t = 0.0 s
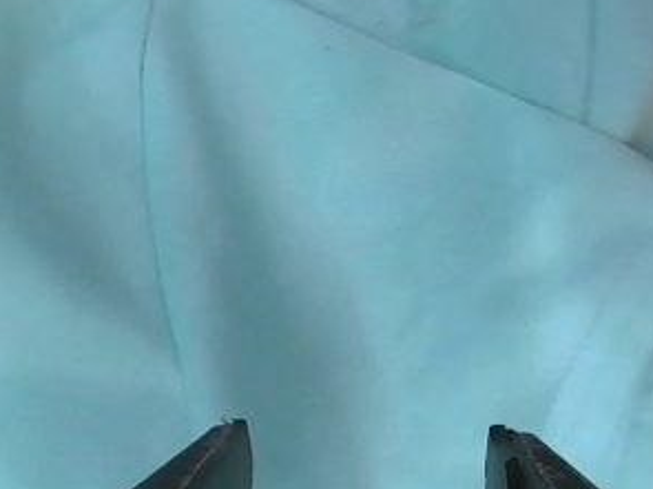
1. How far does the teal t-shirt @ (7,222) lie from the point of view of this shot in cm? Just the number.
20.4
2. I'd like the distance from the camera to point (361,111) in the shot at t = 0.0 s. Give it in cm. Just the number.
21.0
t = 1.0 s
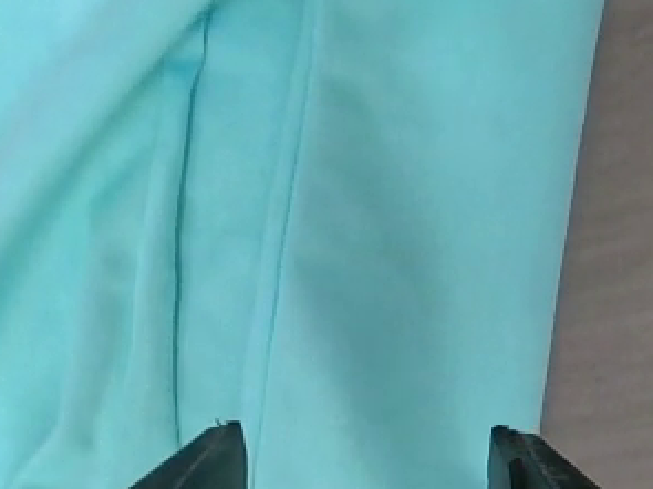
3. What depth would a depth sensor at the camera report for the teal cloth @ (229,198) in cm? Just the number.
25.3
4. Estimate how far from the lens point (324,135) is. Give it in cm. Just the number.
25.1
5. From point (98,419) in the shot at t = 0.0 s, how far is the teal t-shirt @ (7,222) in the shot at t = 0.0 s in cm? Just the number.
4.9
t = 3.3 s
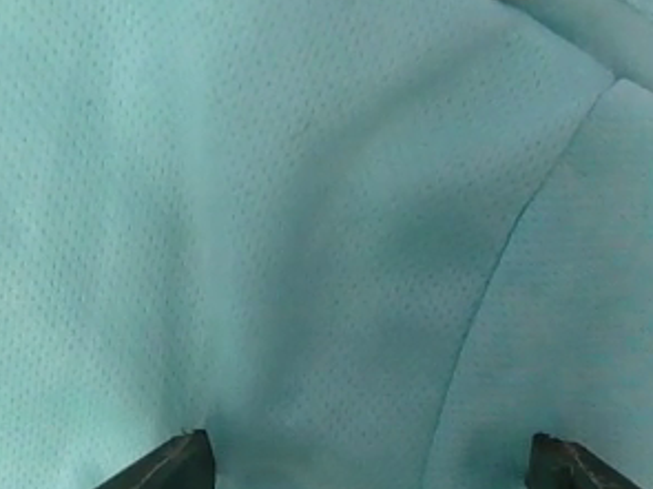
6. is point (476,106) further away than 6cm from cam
Yes
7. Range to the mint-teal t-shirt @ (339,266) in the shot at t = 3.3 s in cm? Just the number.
14.4
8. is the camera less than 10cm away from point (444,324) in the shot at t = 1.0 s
No
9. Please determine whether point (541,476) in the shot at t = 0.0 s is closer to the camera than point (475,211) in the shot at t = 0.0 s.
Yes
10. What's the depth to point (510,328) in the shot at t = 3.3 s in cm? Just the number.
14.5
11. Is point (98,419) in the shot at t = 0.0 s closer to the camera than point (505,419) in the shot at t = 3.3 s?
No
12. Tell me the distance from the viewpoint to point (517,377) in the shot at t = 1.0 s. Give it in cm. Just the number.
24.2
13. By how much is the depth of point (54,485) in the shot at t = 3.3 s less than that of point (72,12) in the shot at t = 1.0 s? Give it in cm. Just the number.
11.6
